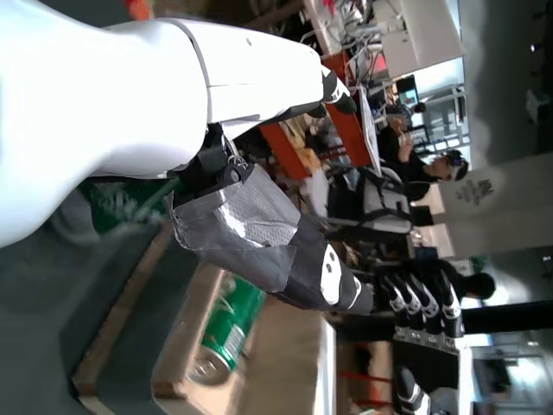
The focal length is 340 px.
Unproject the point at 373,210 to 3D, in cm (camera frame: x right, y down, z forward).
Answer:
(49.3, 1.4, 188.0)

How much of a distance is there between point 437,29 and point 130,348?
1686mm

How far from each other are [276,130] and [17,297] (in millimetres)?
1207

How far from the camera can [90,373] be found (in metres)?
0.231

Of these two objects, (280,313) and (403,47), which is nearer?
(280,313)

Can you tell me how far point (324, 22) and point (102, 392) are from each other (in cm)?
144.8

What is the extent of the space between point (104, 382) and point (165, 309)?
56mm

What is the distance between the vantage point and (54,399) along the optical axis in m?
0.226

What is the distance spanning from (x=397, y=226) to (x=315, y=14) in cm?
113.5

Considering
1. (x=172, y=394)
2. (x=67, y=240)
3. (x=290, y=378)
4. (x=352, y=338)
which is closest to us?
(x=172, y=394)

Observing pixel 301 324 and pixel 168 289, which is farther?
pixel 301 324

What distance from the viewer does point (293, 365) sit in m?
0.389

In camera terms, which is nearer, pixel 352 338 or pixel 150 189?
pixel 150 189

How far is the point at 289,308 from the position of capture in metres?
0.453

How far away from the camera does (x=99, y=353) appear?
0.242 m

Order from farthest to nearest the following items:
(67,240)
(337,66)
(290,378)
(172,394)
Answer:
(337,66) > (290,378) > (67,240) > (172,394)

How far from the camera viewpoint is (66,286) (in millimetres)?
249

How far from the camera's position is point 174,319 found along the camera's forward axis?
0.234 m

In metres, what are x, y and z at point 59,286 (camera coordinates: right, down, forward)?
(-0.162, 0.057, 0.245)

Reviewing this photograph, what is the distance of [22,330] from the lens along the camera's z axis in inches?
8.58

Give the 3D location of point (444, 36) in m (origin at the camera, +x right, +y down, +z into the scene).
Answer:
(0.681, -0.725, 1.440)

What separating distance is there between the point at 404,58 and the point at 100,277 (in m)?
1.563

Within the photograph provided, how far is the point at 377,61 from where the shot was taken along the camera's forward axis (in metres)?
1.613
